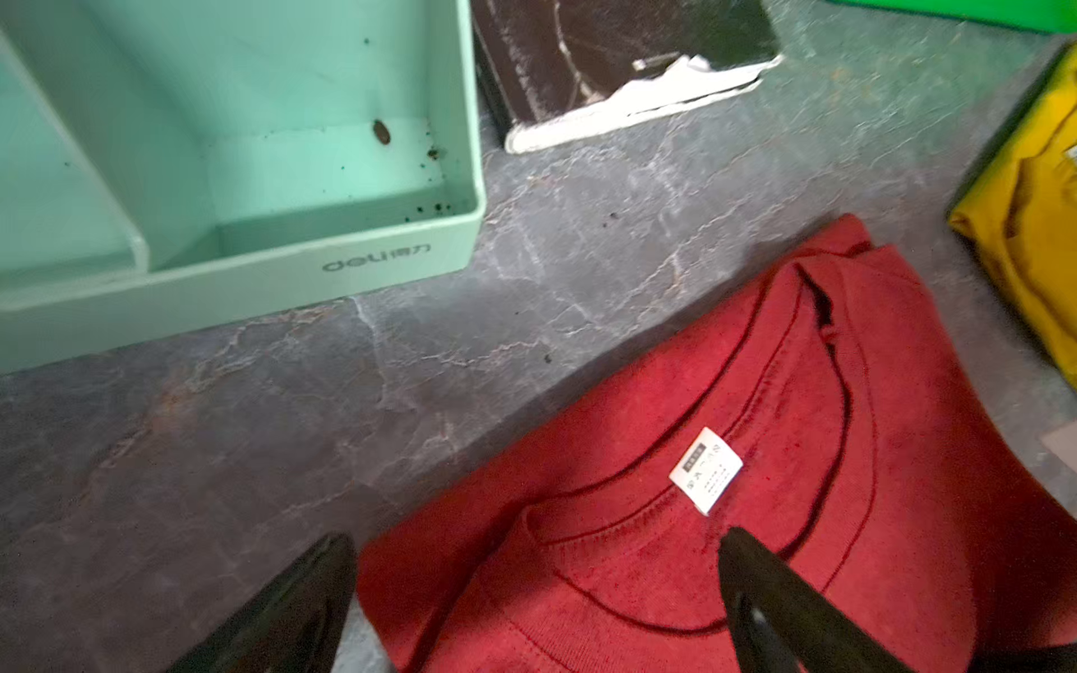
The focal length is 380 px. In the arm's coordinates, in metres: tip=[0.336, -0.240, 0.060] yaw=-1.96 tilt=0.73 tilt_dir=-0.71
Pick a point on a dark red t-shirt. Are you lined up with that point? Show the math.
Dark red t-shirt: pixel (555, 566)
Going straight down, the gripper lands at: (504, 511)
Gap right in the image ≈ 0.017 m
Gap up in the image ≈ -0.017 m
Image right, in the arm's axes = (cos(yaw), sin(yaw)) = (cos(-1.96), sin(-1.96)) = (-0.379, -0.925)
Image up, in the arm's axes = (-sin(yaw), cos(yaw)) = (0.925, -0.379)
Move = gap right · image right + gap up · image up = 0.017 · (-0.379, -0.925) + (-0.017) · (0.925, -0.379) = (-0.022, -0.009) m
New position = tip + move = (0.336, -0.240) + (-0.022, -0.009) = (0.314, -0.249) m
Length of the move = √((-0.022)² + (-0.009)²) = 0.024 m
Lined up (within 0.02 m)? 0.024 ≥ 0.02, so no
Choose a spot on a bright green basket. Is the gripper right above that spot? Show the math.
Bright green basket: pixel (207, 192)
Going straight down, the gripper lands at: (504, 511)
Gap right in the image ≈ -0.103 m
Gap up in the image ≈ 0.099 m
Image right, in the arm's axes = (cos(yaw), sin(yaw)) = (cos(-1.96), sin(-1.96)) = (-0.379, -0.925)
Image up, in the arm's axes = (-sin(yaw), cos(yaw)) = (0.925, -0.379)
Move = gap right · image right + gap up · image up = -0.103 · (-0.379, -0.925) + 0.099 · (0.925, -0.379) = (0.131, 0.058) m
New position = tip + move = (0.336, -0.240) + (0.131, 0.058) = (0.467, -0.182) m
Length of the move = √(0.131² + 0.058²) = 0.143 m
Lined up (within 0.02 m)? 0.143 ≥ 0.02, so no
